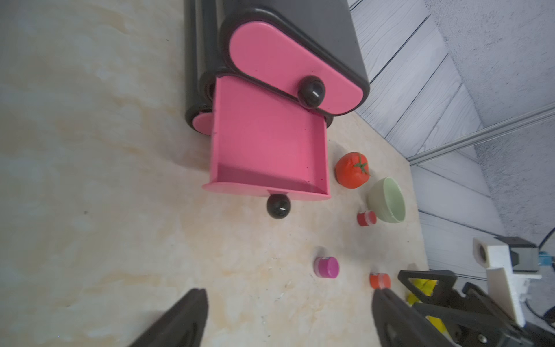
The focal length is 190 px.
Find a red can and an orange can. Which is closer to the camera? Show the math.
Red can: pixel (366, 217), depth: about 46.9 cm
Orange can: pixel (379, 280), depth: about 42.5 cm
Comparison: 42.5 < 46.9
Closer to the camera: orange can
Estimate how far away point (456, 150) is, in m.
0.715
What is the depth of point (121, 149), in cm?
21.3
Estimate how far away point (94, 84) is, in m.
0.212
